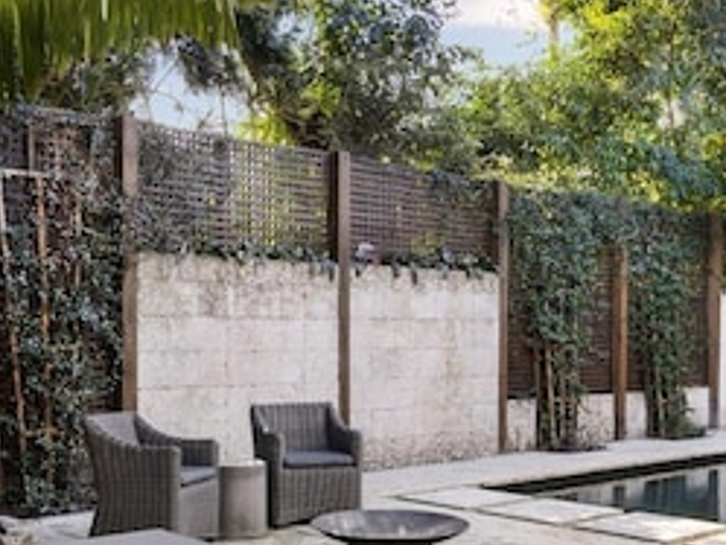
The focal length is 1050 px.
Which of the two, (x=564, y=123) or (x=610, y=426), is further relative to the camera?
(x=564, y=123)

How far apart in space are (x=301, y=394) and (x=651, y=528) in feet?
12.5

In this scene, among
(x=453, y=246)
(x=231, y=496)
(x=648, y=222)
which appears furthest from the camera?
(x=648, y=222)

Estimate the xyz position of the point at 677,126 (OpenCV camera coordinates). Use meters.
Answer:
(4.70, -2.15, 15.99)

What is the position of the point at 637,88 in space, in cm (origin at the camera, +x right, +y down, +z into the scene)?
(400, -265, 1570)

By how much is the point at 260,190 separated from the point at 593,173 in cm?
692

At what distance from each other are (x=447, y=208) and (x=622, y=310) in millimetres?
3112

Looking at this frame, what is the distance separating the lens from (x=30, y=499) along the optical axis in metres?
7.72

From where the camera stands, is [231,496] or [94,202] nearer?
[231,496]

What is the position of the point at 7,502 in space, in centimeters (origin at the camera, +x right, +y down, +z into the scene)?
(-271, 176, 785)

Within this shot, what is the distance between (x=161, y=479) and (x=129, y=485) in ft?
0.79

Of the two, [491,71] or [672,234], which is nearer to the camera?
[672,234]

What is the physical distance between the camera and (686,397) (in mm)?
14032

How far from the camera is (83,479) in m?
8.09

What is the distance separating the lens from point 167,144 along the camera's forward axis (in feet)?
29.8

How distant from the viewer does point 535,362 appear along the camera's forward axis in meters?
12.3

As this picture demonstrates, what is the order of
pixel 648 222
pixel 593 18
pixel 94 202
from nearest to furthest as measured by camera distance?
1. pixel 94 202
2. pixel 648 222
3. pixel 593 18

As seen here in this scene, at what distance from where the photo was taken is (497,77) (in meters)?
16.7

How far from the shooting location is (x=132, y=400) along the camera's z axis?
28.2ft

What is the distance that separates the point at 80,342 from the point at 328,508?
7.86ft

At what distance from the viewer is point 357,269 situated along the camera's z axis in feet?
34.7

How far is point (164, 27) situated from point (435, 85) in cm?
937

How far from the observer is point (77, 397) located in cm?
806
